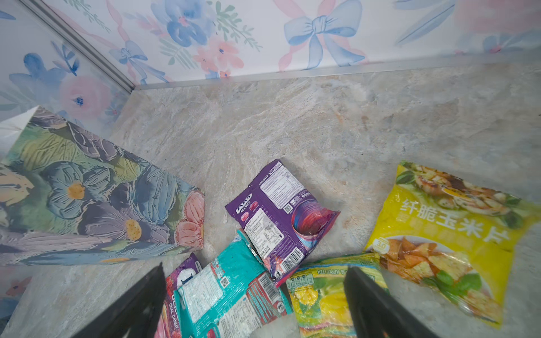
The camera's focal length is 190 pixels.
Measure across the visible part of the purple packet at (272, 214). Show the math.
Actual size: about 15.6 cm
Opposite edges: (246, 188), (310, 251)
Size in the image = sqrt((310 - 246)^2 + (251 - 188)^2) = 90 px
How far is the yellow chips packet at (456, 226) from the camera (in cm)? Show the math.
Actual size: about 12.3 cm
Opposite edges: (432, 287), (473, 185)
Size in the image = sqrt((473 - 432)^2 + (287 - 185)^2) = 110 px
Depth = focal length * actual size / size in the image = 190 * 12.3 / 110 = 21.2 cm
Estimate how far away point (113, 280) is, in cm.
40.4
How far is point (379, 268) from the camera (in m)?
0.240
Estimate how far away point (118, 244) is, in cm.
22.6
